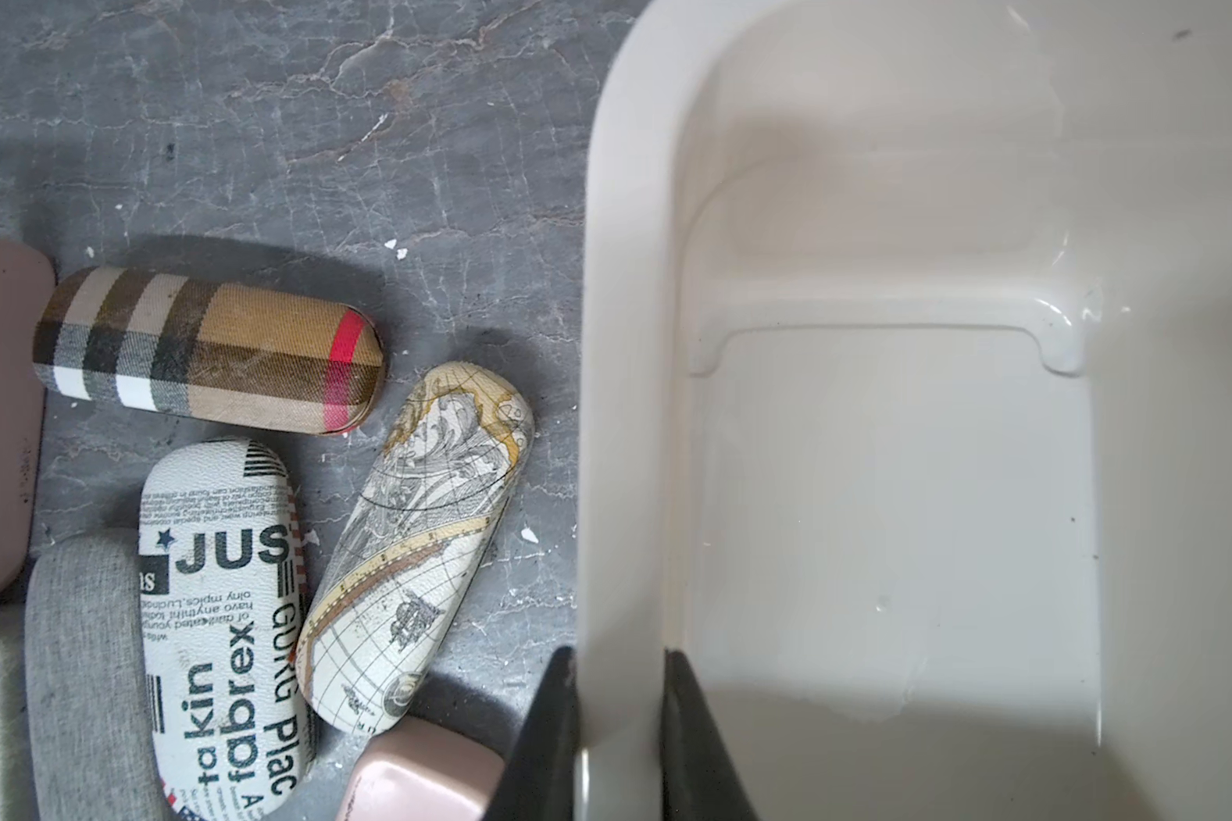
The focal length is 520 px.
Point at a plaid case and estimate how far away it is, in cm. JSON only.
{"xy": [201, 348], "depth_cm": 22.6}
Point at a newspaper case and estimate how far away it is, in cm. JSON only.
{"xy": [220, 634], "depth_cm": 22.6}
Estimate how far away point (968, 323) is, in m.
0.214
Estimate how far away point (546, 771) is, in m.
0.065
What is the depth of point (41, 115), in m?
0.276
